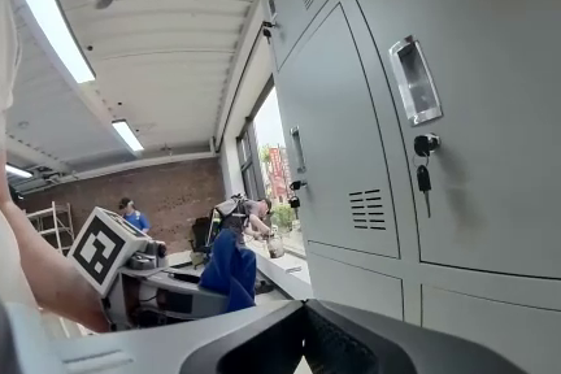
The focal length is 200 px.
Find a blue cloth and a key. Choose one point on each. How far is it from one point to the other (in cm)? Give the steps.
Blue cloth: pixel (229, 273), depth: about 19.1 cm
Key: pixel (425, 186), depth: about 17.4 cm
Gap in the image plane: about 21.6 cm
Depth gap = 19.1 - 17.4 = 1.7 cm
Straight-line distance = sqrt(gap in the image plane^2 + depth gap^2) = sqrt(21.6^2 + 1.7^2) = 21.7 cm
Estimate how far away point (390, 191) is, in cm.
24.7
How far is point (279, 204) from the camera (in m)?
2.73
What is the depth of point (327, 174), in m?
0.36
